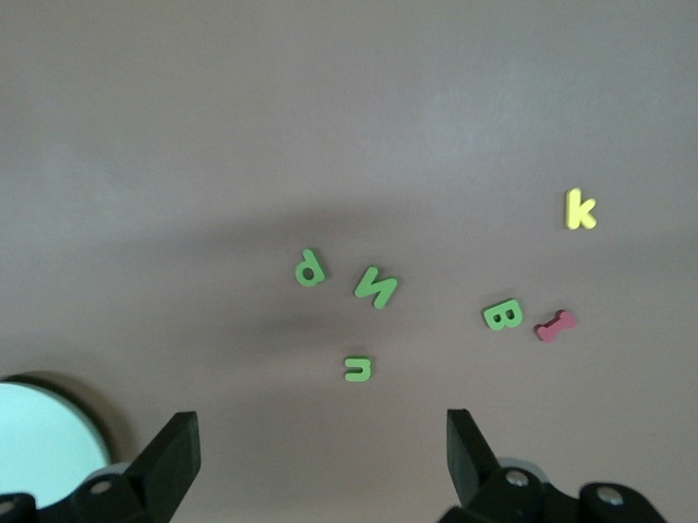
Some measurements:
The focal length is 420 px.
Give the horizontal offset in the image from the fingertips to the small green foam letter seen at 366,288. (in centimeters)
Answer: 2.7 cm to the right
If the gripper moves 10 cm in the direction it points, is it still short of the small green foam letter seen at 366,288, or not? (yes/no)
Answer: Yes
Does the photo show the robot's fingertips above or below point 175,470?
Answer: Above
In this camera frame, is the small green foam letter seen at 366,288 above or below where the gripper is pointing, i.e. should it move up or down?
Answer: Up
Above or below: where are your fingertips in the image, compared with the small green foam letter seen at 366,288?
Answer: Below
